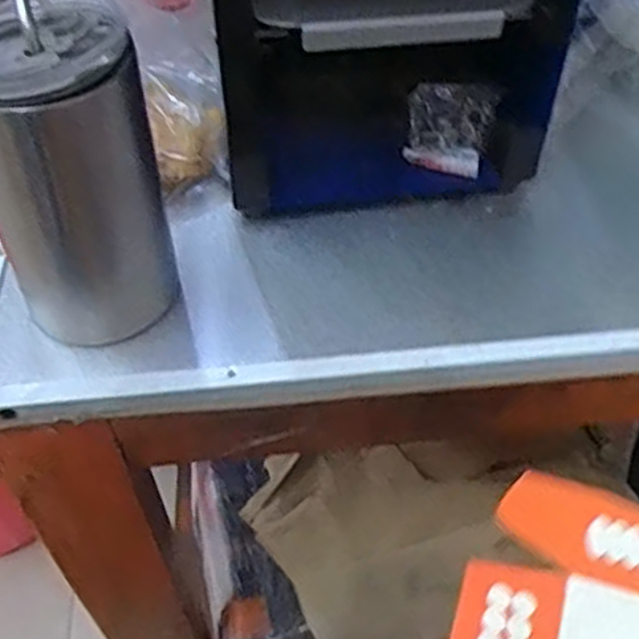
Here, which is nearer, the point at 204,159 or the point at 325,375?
the point at 325,375

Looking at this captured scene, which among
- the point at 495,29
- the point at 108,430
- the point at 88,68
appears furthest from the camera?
the point at 108,430

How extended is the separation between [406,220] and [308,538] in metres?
0.329

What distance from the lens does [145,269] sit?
434 mm

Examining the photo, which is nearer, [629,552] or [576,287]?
[629,552]

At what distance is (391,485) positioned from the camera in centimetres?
70.5

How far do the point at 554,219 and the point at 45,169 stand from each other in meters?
0.319

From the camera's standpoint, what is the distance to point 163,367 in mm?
437

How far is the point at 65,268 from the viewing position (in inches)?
16.70

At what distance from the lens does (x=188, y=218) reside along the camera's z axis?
0.506 meters

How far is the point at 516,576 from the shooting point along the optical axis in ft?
0.964

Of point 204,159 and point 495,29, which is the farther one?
point 204,159

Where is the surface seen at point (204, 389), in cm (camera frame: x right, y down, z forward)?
(-6.1, 3.6, 42.7)

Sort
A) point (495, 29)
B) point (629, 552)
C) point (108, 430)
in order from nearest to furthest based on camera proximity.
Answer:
point (629, 552) < point (495, 29) < point (108, 430)

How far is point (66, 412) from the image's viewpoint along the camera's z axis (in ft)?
1.419

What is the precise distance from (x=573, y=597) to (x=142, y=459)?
11.19 inches

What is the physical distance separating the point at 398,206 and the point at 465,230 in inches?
1.89

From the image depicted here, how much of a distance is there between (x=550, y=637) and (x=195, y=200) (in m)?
0.337

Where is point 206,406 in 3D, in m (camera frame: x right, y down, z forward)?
(-0.062, 0.046, 0.439)

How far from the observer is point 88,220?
1.303ft

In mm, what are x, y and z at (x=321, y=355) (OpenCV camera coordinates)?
(1, 19, 436)

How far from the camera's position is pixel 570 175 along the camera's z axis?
531 millimetres

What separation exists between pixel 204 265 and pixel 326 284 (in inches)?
2.96
